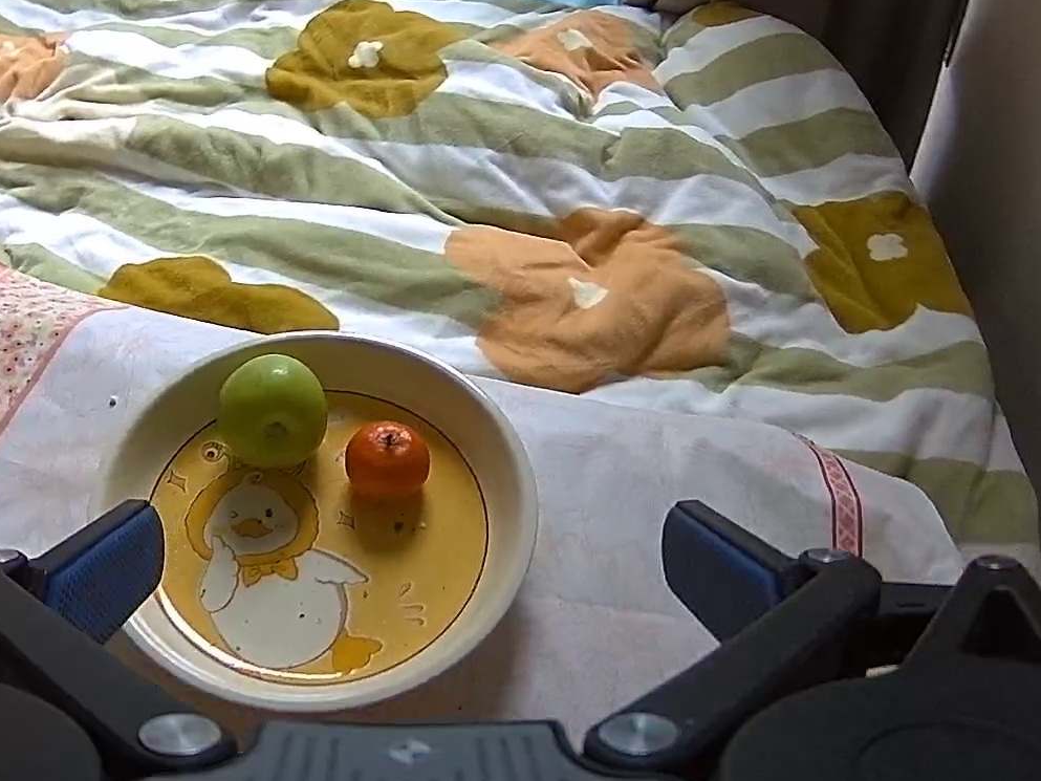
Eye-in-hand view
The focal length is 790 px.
If this photo were flipped vertically, which side would the plate at <345, 603> be on, left or right?
left
Rotating the image by a full turn, which half holds the plate at <345, 603>, right or left?
left
